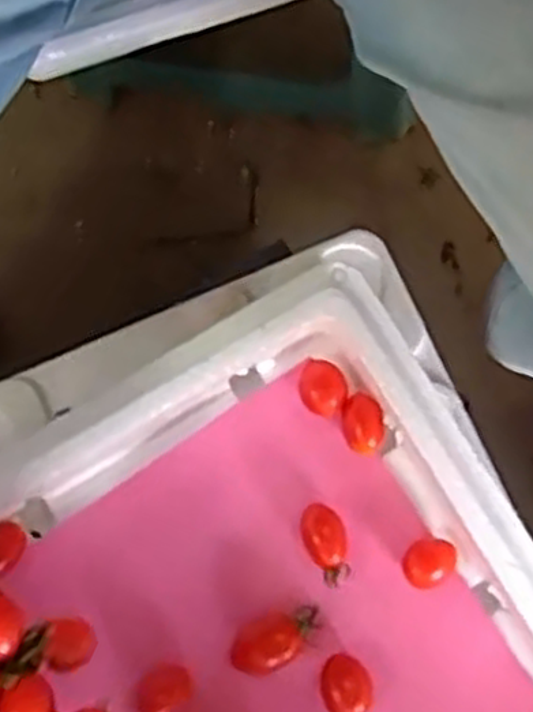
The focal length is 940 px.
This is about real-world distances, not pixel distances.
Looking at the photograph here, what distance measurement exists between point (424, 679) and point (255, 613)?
85 mm

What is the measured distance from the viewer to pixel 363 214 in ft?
2.567

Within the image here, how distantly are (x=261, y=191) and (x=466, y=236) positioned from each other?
17.8 cm

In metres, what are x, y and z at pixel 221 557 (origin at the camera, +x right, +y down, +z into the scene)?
(-0.020, 0.094, 0.465)

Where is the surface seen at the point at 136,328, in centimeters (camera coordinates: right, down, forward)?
(-6.8, -1.7, 50.4)

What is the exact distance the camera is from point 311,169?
0.783 meters

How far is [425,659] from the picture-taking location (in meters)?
0.460

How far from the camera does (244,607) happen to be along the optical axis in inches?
18.17

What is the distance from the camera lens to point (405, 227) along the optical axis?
2.564 feet

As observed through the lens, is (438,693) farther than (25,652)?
Yes

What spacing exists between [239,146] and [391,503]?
413 mm

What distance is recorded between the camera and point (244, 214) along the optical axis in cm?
77.5

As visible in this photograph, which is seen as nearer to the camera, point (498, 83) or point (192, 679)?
point (498, 83)

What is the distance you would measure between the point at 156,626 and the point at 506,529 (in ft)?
0.555

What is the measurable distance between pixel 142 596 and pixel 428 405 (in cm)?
16.3

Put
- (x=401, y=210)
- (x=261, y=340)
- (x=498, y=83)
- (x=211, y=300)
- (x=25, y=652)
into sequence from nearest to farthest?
(x=498, y=83) → (x=25, y=652) → (x=261, y=340) → (x=211, y=300) → (x=401, y=210)

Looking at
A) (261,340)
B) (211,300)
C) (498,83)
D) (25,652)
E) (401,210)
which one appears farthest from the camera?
(401,210)

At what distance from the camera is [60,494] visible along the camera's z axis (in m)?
0.471

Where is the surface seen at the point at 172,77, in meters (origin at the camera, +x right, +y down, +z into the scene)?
(-0.082, -0.246, 0.804)

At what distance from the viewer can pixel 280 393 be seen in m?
0.481

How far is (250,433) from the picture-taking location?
477 millimetres

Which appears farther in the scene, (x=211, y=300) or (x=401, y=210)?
(x=401, y=210)

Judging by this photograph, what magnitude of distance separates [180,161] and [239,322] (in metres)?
0.391
